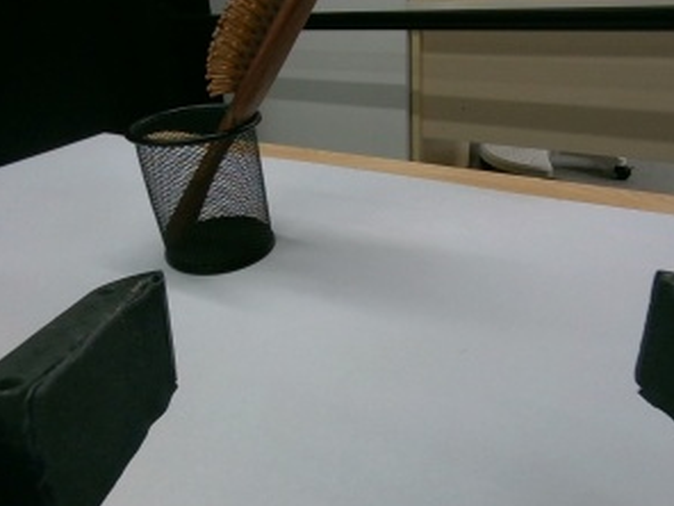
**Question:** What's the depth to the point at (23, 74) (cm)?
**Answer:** 138.2 centimeters

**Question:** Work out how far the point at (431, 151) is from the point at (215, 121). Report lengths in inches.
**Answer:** 54.9 inches

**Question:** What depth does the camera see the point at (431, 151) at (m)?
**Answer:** 1.677 meters

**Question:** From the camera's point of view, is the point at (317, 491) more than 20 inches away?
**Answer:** no

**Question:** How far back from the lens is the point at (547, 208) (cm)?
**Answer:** 39.9 centimeters

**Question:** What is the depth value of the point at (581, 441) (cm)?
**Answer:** 20.4 centimeters

